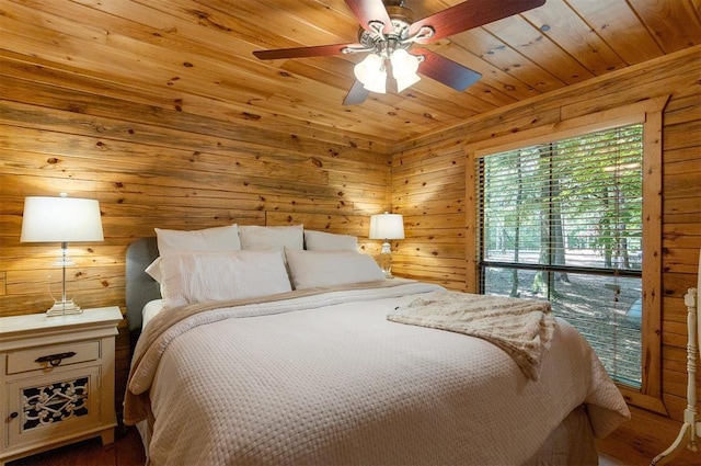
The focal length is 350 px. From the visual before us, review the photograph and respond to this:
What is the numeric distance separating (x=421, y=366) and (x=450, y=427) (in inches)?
7.1

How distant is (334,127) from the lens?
3492 millimetres

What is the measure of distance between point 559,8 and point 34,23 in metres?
2.59

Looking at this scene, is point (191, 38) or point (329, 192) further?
point (329, 192)

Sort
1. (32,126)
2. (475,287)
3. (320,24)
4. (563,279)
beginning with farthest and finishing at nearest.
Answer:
(475,287)
(563,279)
(32,126)
(320,24)

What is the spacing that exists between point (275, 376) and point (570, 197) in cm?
247

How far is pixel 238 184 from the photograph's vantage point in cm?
300

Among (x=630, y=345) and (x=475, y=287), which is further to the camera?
(x=475, y=287)

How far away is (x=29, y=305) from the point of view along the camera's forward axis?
2.19m

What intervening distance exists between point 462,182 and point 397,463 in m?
2.75

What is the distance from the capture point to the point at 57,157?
228cm

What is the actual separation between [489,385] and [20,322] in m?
2.38

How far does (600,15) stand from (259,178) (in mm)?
2523

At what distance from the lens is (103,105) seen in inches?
96.0

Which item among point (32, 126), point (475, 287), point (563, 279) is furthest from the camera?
point (475, 287)

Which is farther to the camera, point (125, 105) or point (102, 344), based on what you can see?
point (125, 105)

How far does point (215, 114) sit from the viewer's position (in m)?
2.88

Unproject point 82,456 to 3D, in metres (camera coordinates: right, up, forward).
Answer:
(-1.49, -1.24, 1.96)

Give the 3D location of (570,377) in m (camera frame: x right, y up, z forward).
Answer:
(0.92, -0.61, 1.49)

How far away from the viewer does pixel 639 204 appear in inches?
88.2

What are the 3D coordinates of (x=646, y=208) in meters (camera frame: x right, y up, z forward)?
(1.82, 0.15, 2.17)

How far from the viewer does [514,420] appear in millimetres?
1196

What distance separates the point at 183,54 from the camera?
2082 millimetres
